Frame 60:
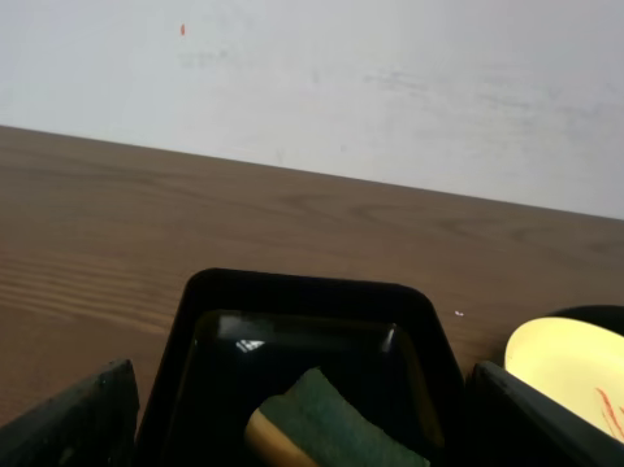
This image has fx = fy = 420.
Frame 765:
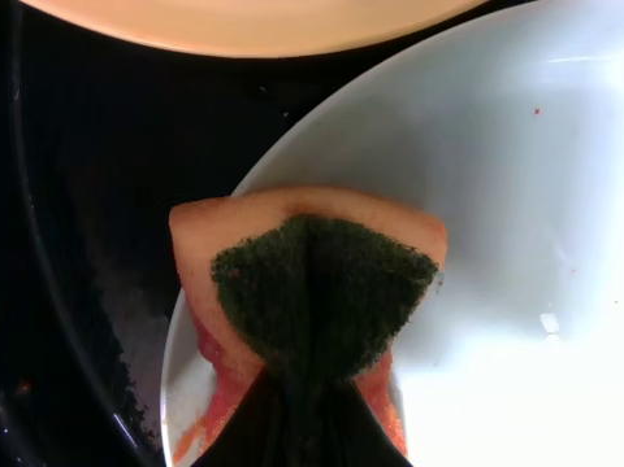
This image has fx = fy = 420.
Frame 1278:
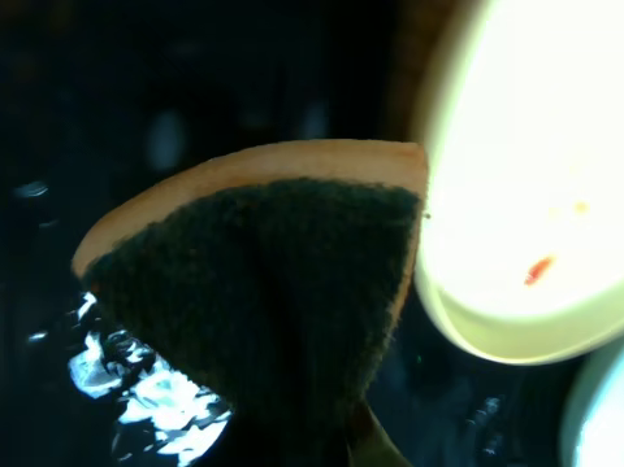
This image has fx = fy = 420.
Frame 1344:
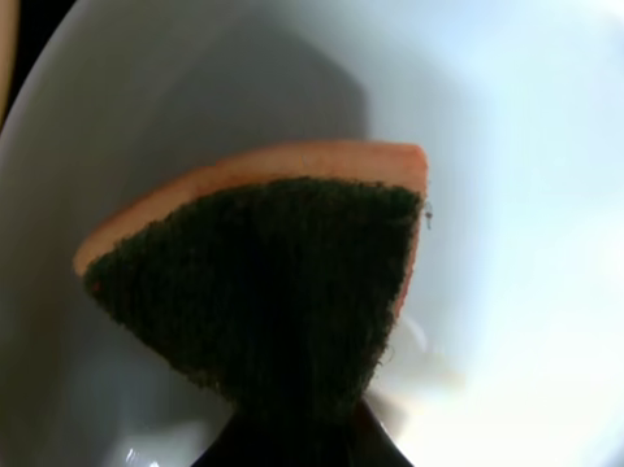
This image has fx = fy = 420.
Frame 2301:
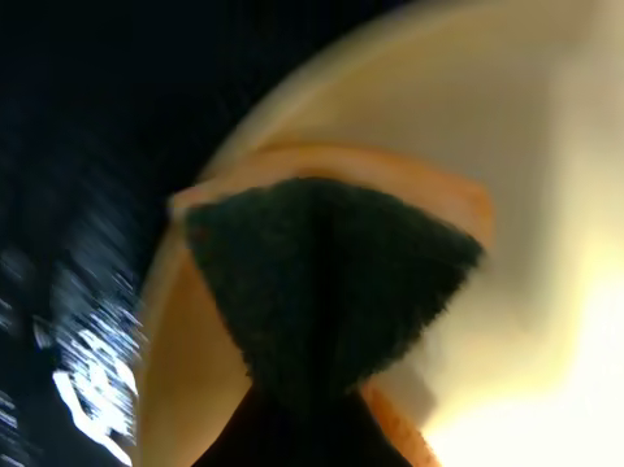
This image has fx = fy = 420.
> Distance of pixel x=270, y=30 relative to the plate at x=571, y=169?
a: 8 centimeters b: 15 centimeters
a
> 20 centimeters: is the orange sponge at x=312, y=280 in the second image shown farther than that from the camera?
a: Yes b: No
b
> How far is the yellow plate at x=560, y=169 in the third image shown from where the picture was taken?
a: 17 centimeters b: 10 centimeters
a
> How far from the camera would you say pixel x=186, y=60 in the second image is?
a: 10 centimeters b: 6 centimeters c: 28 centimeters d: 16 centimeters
a
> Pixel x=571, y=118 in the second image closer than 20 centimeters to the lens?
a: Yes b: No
a
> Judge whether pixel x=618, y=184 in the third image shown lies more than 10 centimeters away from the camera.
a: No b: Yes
b
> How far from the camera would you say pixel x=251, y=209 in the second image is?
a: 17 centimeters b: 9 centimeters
b
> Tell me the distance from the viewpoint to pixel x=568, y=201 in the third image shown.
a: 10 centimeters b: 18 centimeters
b
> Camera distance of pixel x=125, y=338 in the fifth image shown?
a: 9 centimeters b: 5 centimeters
a
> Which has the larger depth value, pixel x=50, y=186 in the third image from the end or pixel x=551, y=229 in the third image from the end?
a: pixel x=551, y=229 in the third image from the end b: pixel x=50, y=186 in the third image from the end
a
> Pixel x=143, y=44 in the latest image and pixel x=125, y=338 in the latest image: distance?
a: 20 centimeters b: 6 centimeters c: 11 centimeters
b
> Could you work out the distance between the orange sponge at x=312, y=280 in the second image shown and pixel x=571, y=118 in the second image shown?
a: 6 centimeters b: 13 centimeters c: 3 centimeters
a
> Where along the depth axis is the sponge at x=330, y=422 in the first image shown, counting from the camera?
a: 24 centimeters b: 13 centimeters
a
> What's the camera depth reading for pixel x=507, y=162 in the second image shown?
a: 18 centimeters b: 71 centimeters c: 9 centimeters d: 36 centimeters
c
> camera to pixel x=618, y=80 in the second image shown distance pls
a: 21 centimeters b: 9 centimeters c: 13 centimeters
b
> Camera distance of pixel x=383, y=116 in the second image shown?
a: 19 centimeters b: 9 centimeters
b
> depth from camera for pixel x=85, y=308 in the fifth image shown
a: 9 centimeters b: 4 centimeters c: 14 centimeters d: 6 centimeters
a
